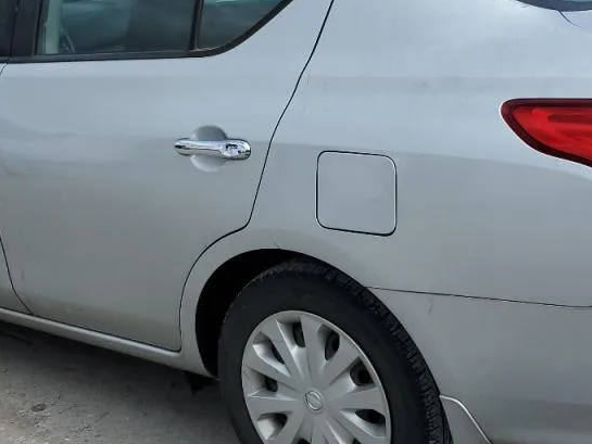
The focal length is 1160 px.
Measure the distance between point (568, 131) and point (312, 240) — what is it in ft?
2.14

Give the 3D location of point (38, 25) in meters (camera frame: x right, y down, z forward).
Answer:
(-0.76, -0.58, 3.41)

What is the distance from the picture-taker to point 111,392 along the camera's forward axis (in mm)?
3872

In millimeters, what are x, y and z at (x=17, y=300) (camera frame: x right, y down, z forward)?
(-847, 237, 3574)

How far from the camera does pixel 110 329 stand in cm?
334

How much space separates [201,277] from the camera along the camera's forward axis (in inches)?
117

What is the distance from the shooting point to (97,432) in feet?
11.7

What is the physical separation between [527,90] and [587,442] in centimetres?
75

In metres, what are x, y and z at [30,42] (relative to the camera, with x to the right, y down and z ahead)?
(-0.78, -0.53, 3.42)

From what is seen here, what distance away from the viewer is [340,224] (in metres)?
2.60

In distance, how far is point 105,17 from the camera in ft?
10.7

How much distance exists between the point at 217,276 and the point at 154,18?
725mm

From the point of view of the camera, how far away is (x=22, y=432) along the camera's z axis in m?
3.61

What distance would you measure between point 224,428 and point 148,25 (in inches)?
48.8

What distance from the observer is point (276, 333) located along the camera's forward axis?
112 inches

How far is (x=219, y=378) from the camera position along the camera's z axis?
3.08 metres

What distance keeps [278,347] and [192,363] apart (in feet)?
1.33

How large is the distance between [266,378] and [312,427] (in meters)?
0.17
